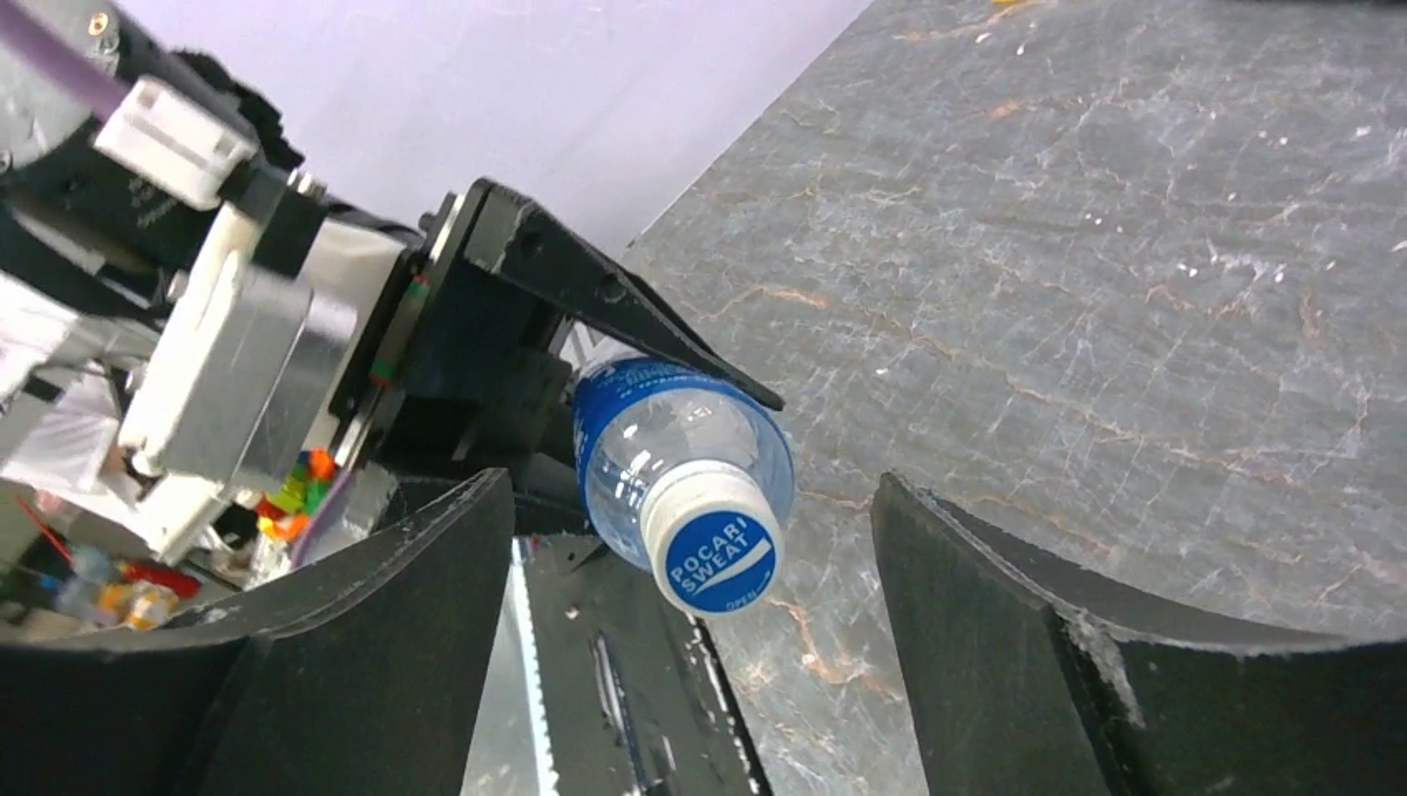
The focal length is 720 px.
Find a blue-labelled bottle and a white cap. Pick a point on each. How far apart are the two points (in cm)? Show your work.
Blue-labelled bottle: at (686, 476), depth ≈ 16.5 cm
White cap: at (710, 529), depth ≈ 15.4 cm
Offset across the image ≈ 1.2 cm
Depth offset = 16.5 − 15.4 = 1.1 cm
Straight-line distance = √(offset across the image² + depth offset²) = √(1.2² + 1.1²) = 1.6 cm
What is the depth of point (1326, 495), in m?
0.24
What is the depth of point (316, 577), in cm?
8.9
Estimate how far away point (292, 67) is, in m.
0.62
